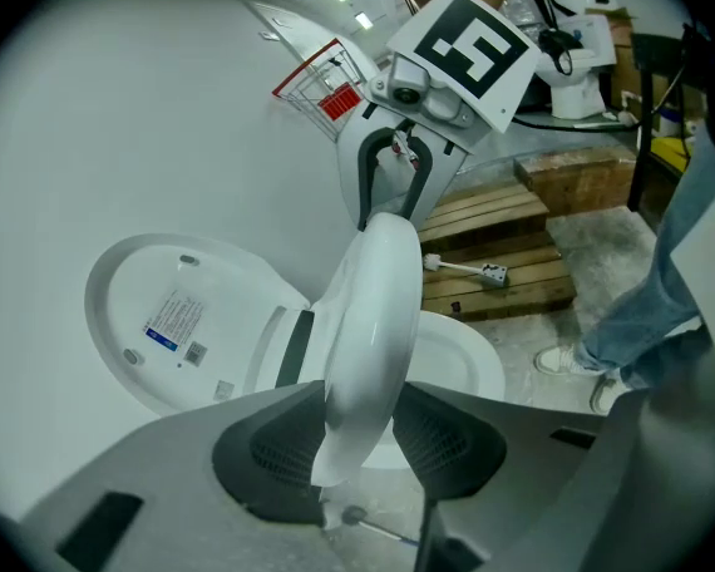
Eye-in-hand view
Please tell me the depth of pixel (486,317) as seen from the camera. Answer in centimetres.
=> Pixel (486,317) appears at a camera distance of 67.2cm.
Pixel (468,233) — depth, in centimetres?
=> In camera coordinates, pixel (468,233) has a depth of 77.7cm.
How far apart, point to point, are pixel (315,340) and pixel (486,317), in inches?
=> Measured in 3D, the distance from pixel (315,340) to pixel (486,317) is 25.8in.
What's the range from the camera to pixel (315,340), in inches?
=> The camera sees pixel (315,340) at a depth of 18.8in.
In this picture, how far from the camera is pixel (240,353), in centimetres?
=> The distance from the camera to pixel (240,353) is 42.4cm.
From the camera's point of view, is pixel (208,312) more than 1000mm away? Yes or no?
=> No.
